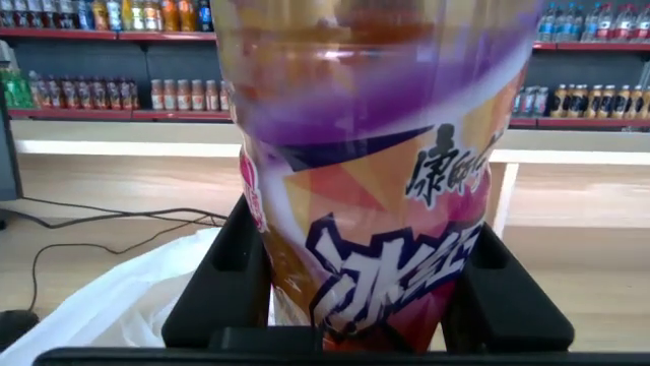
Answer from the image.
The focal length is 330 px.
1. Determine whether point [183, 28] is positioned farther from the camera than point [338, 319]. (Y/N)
Y
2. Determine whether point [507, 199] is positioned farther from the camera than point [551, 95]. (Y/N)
N
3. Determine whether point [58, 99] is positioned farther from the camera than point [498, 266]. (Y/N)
Y
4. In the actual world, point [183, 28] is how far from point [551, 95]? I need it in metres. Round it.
2.10
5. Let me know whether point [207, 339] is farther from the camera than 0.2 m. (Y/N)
N
